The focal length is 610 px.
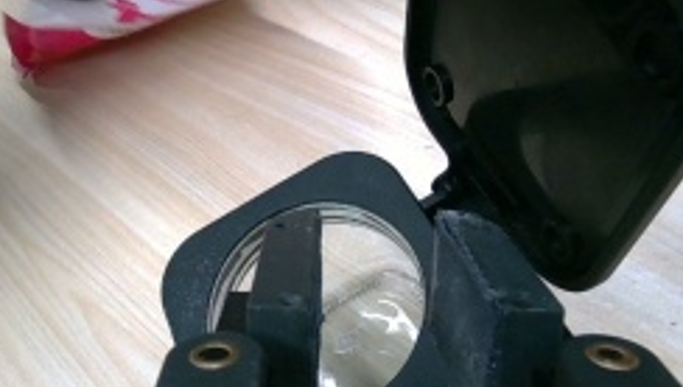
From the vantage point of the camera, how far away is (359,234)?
0.818 ft

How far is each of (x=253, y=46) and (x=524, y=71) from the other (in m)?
0.22

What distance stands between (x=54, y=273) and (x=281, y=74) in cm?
14.4

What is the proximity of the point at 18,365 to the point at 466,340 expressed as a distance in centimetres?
24.4

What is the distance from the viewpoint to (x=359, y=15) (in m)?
0.31

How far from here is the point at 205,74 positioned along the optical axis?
316 mm

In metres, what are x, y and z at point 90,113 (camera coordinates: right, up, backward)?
(-0.134, 0.043, -0.323)

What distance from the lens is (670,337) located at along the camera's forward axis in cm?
20.3

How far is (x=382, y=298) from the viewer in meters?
0.23

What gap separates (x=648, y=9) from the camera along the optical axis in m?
0.08

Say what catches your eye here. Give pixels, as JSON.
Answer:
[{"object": "clear jar", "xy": [351, 293]}]

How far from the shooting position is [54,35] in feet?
1.05

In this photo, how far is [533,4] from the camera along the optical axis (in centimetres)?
10.5

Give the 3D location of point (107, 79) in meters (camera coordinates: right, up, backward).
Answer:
(-0.128, 0.062, -0.333)

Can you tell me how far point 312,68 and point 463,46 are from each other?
0.17 metres

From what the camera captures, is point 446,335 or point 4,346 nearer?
point 446,335

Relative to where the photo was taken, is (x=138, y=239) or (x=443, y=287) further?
(x=138, y=239)

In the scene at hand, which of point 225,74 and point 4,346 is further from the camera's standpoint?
point 225,74
